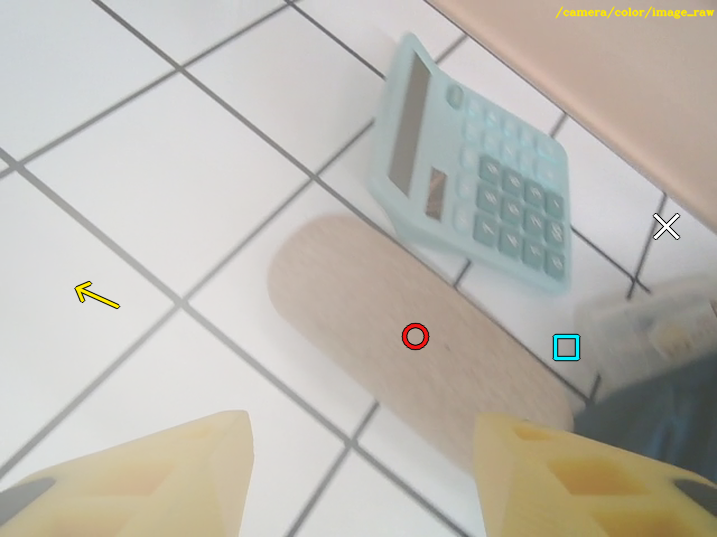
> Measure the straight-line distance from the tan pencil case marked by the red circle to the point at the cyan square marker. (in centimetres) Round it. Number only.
12
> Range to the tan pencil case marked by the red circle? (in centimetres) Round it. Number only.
19
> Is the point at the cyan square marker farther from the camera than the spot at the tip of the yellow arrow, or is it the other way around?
point at the cyan square marker
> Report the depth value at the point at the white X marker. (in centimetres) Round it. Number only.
33
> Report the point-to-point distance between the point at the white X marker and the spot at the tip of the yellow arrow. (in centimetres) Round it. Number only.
38
